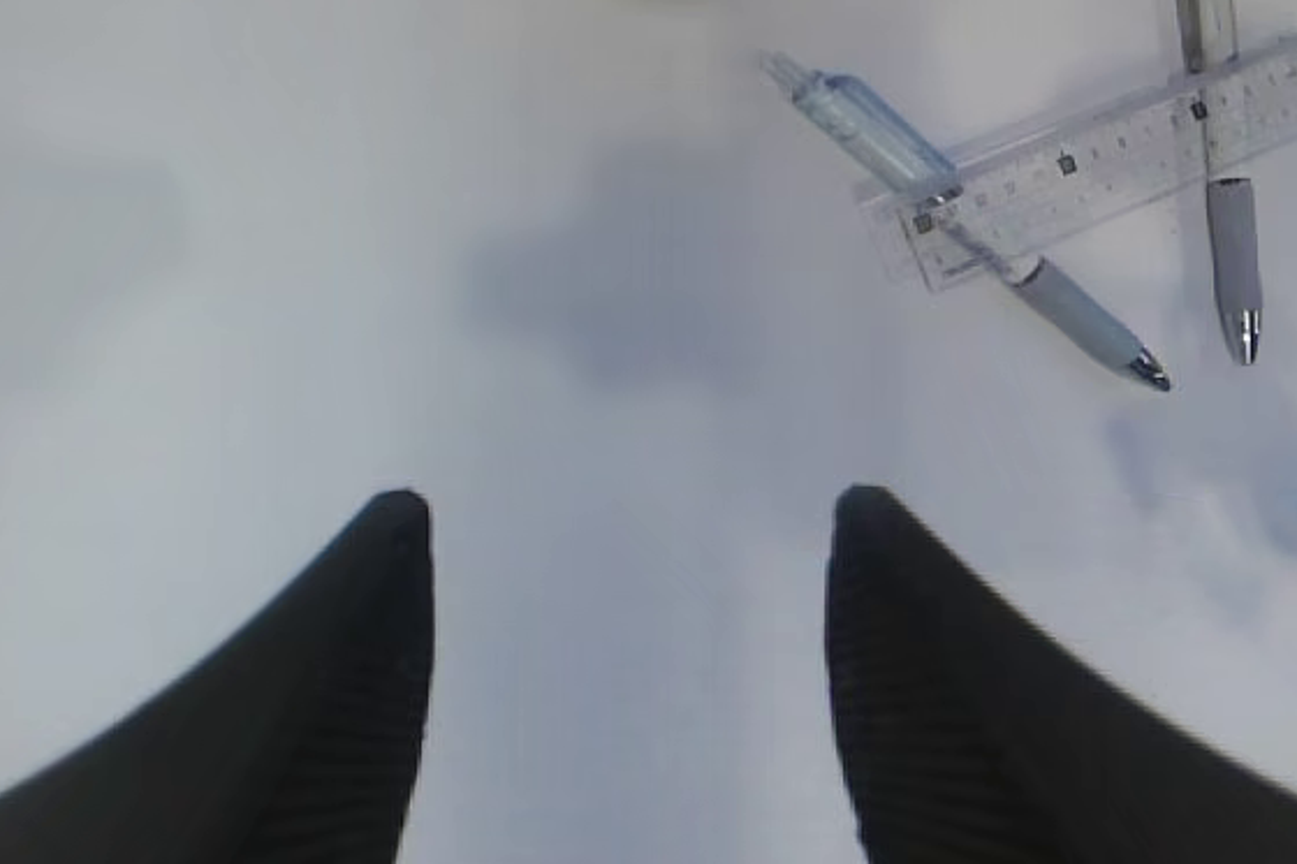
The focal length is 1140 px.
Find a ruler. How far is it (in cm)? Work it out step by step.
Pixel: (1045, 181)
Opposite edges: (1088, 112), (1127, 211)
Apparent span = √((1127 − 1088)² + (211 − 112)²) = 106 px
Real span ≈ 3.2 cm
Distance from the camera = focal length × real span ÷ apparent span = 1140 × 3.2 ÷ 106 = 34.4 cm
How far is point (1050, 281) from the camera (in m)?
0.325
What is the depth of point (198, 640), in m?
0.265
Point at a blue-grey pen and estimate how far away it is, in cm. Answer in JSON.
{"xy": [846, 110], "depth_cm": 31.6}
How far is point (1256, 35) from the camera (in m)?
0.367
